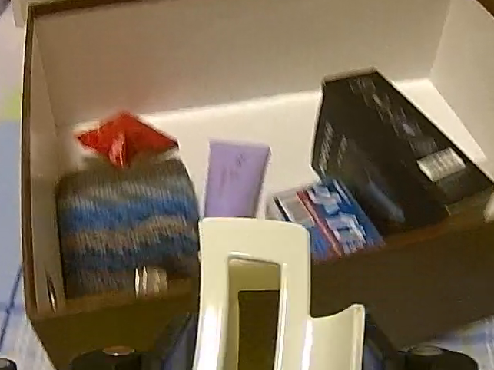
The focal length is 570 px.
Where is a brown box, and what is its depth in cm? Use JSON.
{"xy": [450, 290], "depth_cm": 29.3}
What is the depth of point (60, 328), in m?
0.21
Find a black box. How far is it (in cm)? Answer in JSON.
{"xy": [396, 152], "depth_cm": 33.6}
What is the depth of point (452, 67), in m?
0.48
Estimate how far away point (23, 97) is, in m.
0.29
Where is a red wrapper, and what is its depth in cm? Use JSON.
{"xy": [123, 138], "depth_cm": 39.3}
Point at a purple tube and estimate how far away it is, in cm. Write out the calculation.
Pixel: (237, 179)
Edge pixels: (206, 177), (263, 184)
Span in pixels = √((263 - 206)² + (184 - 177)²) = 57 px
Actual span ≈ 3.9 cm
Depth = focal length × actual span / span in pixels = 570 × 3.9 / 57 = 39.0 cm
